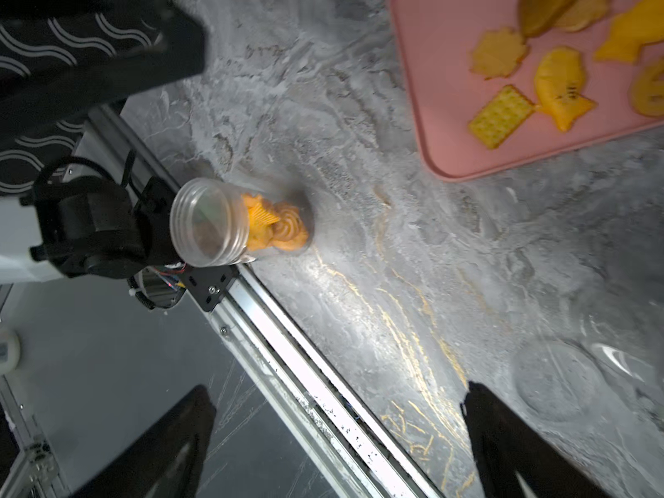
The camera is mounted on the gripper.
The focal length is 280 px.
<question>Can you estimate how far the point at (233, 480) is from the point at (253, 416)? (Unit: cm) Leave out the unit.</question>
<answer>8.4</answer>
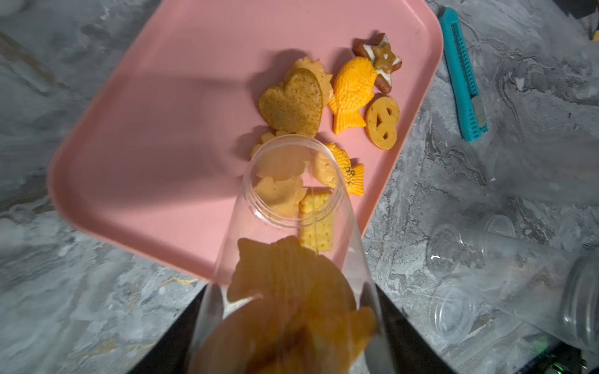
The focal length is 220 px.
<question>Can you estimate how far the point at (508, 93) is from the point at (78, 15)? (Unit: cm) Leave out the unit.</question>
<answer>46.1</answer>
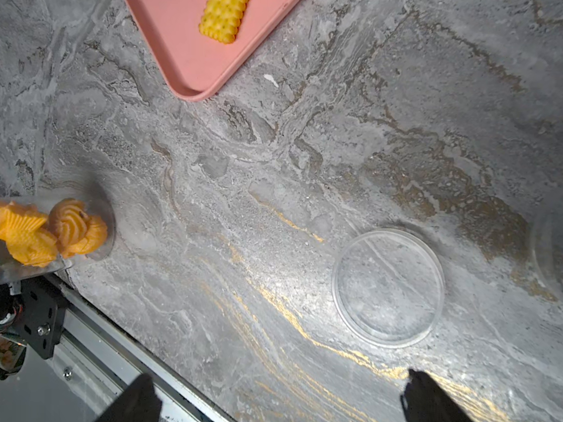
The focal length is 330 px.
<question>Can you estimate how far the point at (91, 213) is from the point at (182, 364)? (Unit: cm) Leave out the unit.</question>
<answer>16.2</answer>
